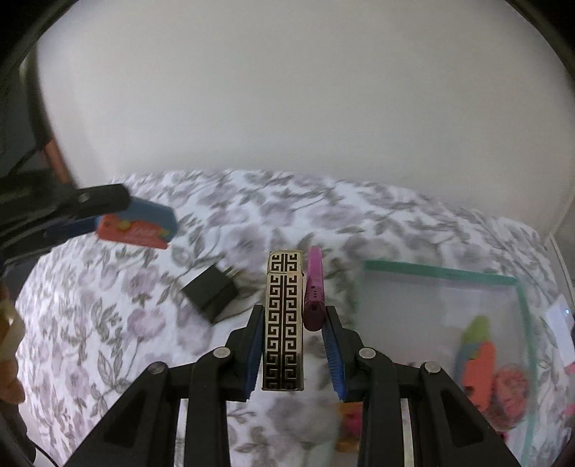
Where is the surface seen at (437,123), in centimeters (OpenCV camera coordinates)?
(22.7, -20.3, 24.4)

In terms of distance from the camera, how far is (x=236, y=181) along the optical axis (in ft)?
1.27

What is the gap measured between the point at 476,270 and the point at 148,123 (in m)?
0.73

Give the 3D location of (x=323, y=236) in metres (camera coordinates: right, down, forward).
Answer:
(0.040, -0.021, 0.273)

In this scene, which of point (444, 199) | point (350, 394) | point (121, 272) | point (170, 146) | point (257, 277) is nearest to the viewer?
point (350, 394)

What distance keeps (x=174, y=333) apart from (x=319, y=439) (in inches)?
7.10

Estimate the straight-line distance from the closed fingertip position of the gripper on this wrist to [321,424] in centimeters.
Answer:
11.0

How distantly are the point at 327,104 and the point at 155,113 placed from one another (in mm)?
411

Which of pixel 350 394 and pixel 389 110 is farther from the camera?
pixel 389 110

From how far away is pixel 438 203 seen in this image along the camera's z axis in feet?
1.00

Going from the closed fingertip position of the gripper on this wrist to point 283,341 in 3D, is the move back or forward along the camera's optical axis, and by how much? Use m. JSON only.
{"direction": "back", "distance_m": 0.028}

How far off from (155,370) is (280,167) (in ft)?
1.29

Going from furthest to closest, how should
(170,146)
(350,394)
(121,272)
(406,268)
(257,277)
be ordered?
(170,146) > (121,272) > (257,277) > (406,268) > (350,394)

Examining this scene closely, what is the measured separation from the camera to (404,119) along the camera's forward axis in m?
0.26

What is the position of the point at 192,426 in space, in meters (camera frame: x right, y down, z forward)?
(-0.027, 0.048, 0.043)

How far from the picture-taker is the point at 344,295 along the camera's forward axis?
22.3cm

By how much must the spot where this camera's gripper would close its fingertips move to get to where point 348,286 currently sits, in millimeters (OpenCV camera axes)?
(59, -1, 100)

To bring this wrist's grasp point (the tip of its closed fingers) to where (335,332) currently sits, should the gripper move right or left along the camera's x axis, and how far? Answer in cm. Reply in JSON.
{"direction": "right", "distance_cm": 1.9}

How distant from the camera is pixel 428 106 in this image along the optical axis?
23.3 cm

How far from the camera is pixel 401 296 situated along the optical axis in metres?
0.21

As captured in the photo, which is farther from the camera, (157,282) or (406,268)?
(157,282)

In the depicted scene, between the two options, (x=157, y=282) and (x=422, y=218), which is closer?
(x=157, y=282)

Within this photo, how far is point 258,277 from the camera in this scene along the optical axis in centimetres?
24.7

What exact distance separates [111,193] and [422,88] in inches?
15.30

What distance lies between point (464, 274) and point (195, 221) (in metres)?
0.38

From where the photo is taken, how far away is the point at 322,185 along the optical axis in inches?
13.89

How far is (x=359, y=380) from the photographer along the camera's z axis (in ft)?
0.23
